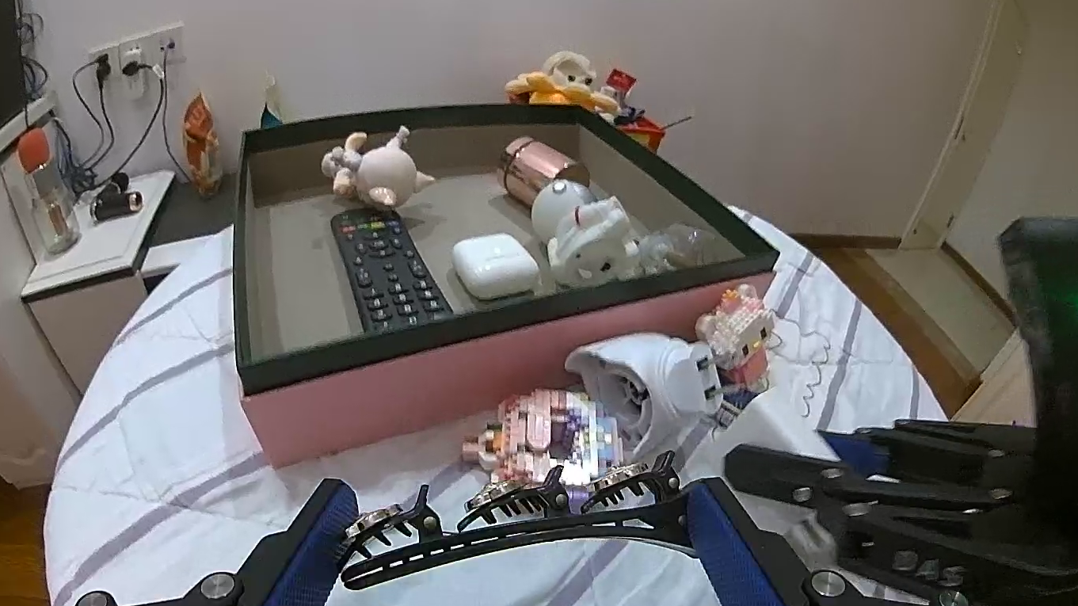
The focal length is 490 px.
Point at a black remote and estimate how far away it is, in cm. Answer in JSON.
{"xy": [388, 275], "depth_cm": 24.3}
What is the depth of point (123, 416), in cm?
17.6
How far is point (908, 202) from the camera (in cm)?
210.0
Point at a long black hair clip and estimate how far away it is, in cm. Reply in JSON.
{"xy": [515, 532], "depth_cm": 11.0}
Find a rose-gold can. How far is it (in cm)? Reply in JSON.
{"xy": [538, 169], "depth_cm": 31.4}
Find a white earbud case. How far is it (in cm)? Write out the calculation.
Pixel: (495, 264)
Opposite edges: (456, 274), (534, 259)
Size in the image = √((534 − 456)² + (274 − 259)²) = 79 px
True size ≈ 4.3 cm
Distance = focal length × true size / size in the image = 490 × 4.3 / 79 = 26.7 cm
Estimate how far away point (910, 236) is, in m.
2.318
